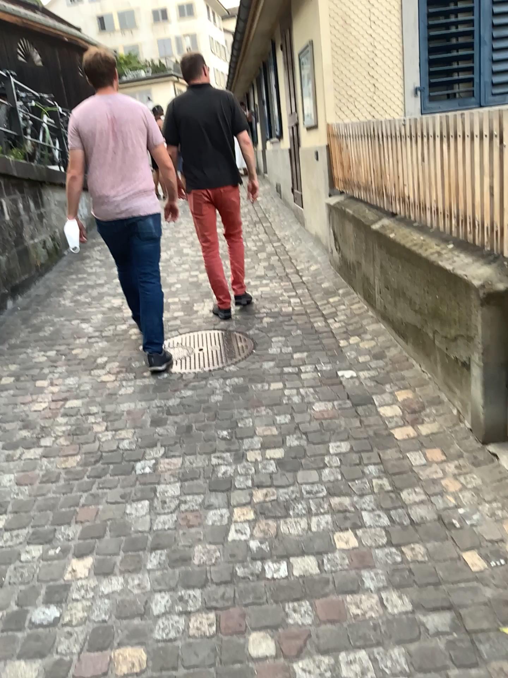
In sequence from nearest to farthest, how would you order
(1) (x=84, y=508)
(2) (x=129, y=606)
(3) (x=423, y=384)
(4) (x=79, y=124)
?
(2) (x=129, y=606) → (1) (x=84, y=508) → (3) (x=423, y=384) → (4) (x=79, y=124)

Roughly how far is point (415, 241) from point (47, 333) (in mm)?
2841

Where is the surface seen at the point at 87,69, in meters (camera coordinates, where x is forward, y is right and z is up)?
(3.20, -0.95, 1.52)

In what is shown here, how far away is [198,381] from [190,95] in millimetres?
1996

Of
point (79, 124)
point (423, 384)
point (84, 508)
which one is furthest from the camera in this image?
point (79, 124)

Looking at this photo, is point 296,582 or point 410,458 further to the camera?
point 410,458

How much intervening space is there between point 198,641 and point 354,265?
3.21 meters

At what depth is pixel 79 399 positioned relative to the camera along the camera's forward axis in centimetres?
324

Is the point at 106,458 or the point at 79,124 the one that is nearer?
the point at 106,458

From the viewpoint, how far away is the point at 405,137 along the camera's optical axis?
305 cm

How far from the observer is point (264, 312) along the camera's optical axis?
4.31 m

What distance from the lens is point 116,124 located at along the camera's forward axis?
320cm

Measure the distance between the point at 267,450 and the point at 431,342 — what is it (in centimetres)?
105

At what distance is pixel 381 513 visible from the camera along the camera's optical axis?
2.14 meters

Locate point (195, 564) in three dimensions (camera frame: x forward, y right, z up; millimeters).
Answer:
(1979, -207, -794)

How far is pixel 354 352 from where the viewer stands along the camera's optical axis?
3.49m

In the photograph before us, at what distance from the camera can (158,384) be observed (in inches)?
132

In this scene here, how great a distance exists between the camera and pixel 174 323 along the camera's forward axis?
4.32 metres

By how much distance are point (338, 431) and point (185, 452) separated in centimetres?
73

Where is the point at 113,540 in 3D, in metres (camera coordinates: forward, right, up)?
(2.12, -0.53, -0.76)

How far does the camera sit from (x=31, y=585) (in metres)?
1.94

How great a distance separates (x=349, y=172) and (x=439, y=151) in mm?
1904

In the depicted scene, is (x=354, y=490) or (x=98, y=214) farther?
(x=98, y=214)
